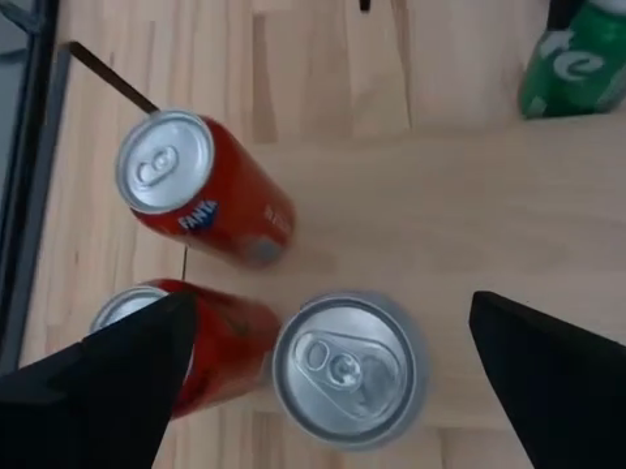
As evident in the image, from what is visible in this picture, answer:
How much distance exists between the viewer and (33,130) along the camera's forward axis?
1.421ft

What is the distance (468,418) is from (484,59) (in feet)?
0.87

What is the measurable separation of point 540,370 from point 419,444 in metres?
0.23

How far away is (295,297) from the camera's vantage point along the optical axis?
283 mm

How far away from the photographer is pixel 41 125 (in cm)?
43.9

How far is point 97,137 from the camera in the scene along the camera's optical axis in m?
0.42

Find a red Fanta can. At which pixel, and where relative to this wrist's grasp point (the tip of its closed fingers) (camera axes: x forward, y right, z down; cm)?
[200, 189], offset (7.3, -5.6, -4.0)

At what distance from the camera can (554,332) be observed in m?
0.08

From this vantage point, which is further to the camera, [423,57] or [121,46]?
[121,46]

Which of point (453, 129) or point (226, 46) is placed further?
point (226, 46)

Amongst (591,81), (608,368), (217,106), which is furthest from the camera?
(217,106)

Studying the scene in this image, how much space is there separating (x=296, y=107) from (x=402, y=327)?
0.860 ft

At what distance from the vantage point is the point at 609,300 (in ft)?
0.80

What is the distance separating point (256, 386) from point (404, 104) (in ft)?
0.79

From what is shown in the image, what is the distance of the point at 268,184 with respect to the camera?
0.786 ft

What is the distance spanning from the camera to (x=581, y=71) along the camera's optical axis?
241 mm

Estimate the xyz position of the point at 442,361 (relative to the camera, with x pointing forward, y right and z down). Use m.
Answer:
(0.252, 0.077, 0.076)

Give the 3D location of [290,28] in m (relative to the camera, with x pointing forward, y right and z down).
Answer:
(0.389, -0.021, -0.191)

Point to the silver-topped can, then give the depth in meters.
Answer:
(346,369), 0.146 meters
